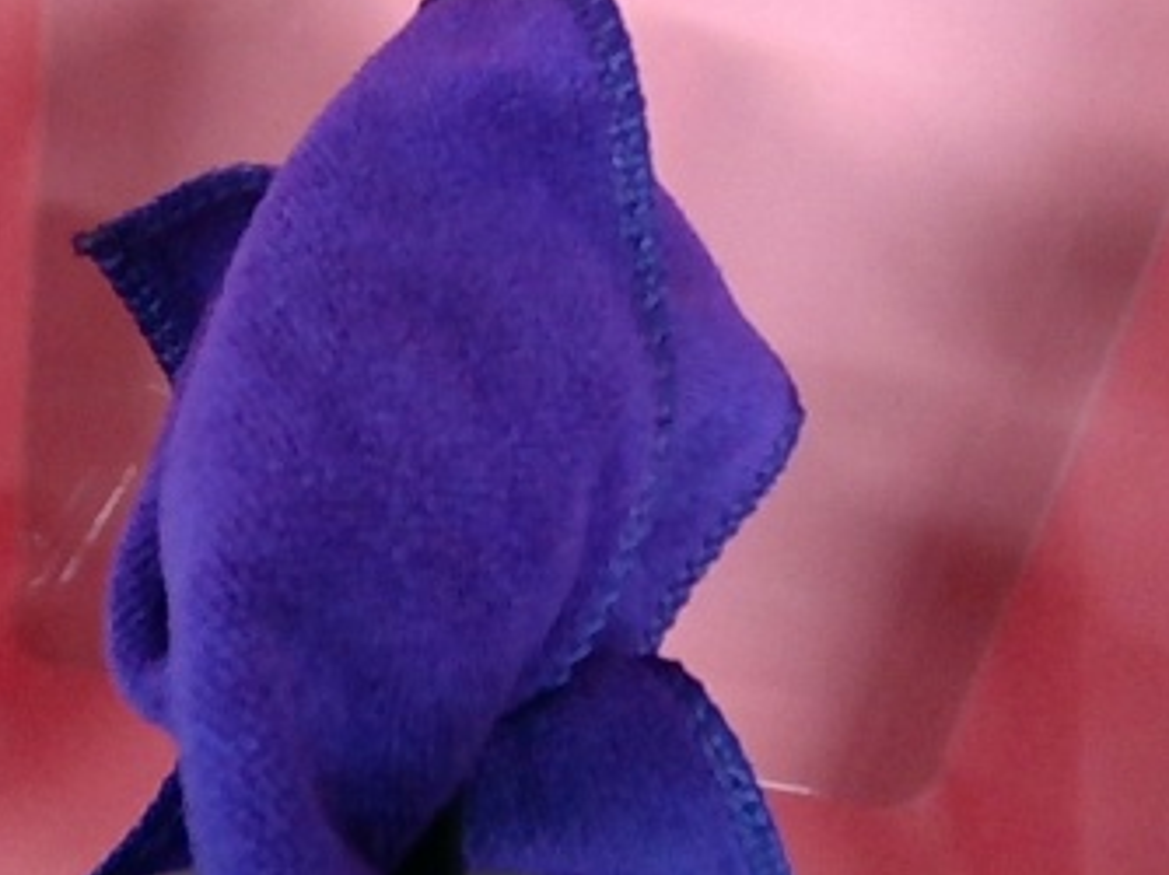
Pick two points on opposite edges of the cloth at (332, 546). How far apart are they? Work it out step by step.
Actual span ≈ 7.8 cm
Edges: (119, 550), (727, 541)
Span in the image = sqrt((727 - 119)^2 + (550 - 541)^2) = 608 px
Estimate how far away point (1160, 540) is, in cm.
24.7
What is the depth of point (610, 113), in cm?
15.8
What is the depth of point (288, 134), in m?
0.261
